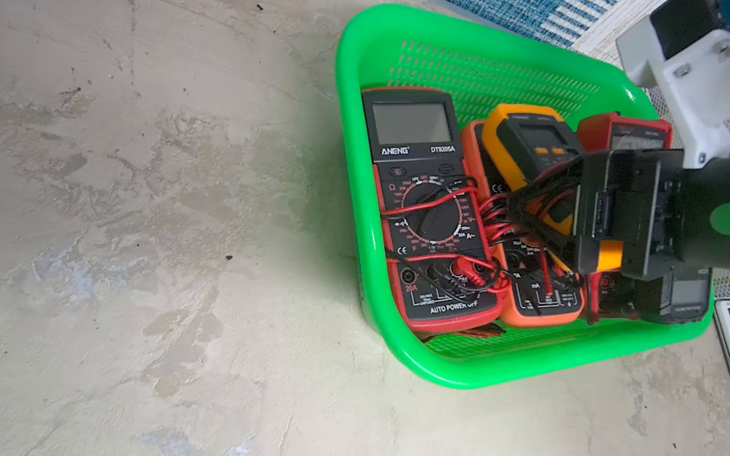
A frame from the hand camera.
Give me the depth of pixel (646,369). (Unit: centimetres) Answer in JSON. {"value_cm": 44.1}
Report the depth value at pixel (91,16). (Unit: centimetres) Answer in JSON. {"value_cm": 31.1}
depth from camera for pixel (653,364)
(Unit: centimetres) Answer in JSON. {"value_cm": 44.8}
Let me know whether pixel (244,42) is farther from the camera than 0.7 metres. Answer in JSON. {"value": false}
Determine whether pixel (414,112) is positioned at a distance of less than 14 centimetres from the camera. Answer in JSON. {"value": false}
